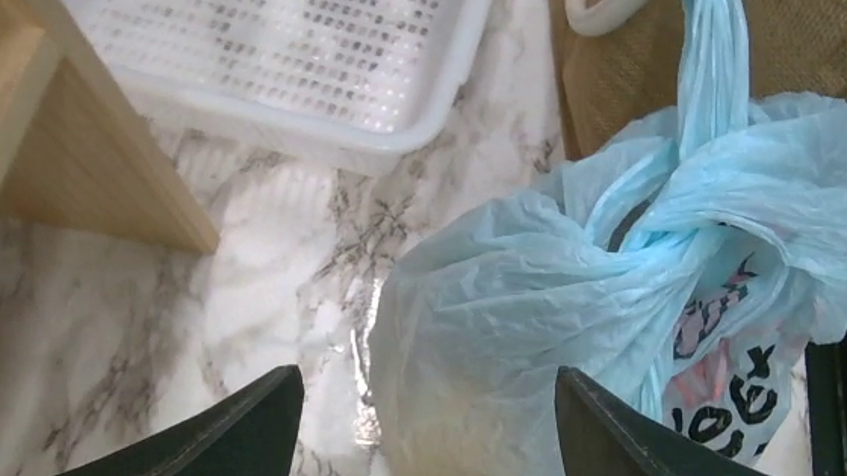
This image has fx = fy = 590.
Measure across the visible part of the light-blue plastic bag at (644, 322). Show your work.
Physical size ≈ 14.8 cm
Edge pixels: (515, 195), (766, 441)
Size in pixels = sqrt((766 - 515)^2 + (441 - 195)^2) = 351 px
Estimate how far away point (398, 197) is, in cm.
44.6
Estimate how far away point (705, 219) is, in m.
0.216
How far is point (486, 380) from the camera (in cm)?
24.7
